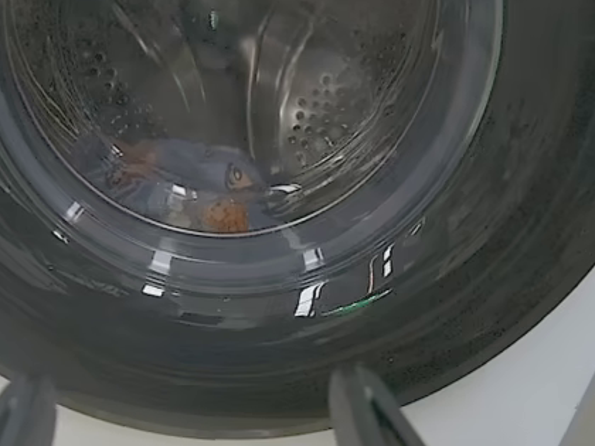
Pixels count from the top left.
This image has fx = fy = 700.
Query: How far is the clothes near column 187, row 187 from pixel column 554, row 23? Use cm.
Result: The distance separating the clothes near column 187, row 187 and pixel column 554, row 23 is roughly 23.2 cm.
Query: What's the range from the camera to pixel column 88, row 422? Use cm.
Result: The camera sees pixel column 88, row 422 at a depth of 48.3 cm.
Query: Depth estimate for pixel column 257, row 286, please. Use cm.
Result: In camera coordinates, pixel column 257, row 286 has a depth of 45.5 cm.
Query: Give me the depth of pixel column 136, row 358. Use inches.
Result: Pixel column 136, row 358 is at a depth of 16.9 in.
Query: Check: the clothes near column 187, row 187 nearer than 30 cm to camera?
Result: no
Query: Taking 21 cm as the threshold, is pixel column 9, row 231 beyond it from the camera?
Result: yes
